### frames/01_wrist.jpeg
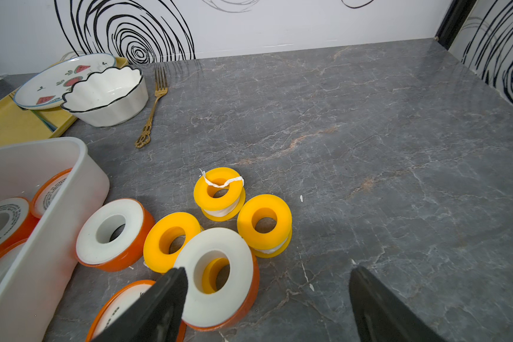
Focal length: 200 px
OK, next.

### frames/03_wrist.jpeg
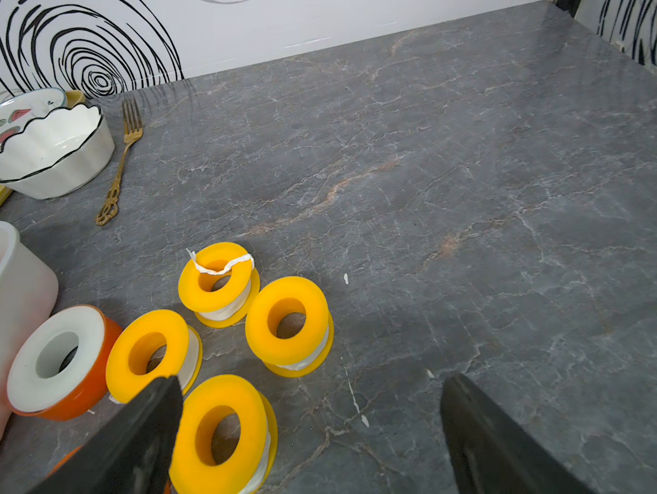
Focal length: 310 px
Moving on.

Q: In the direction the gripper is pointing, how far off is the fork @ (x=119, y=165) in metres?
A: roughly 0.315 m
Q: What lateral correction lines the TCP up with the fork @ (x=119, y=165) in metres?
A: left by 0.244 m
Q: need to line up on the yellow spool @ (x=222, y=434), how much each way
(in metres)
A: left by 0.056 m, down by 0.115 m
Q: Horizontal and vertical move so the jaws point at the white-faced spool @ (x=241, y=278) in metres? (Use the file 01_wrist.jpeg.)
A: left by 0.021 m, down by 0.058 m
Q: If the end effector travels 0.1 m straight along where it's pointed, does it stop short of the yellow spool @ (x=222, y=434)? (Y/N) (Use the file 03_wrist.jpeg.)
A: N
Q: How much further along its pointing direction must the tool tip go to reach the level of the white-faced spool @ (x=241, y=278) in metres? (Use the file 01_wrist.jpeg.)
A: roughly 0.040 m
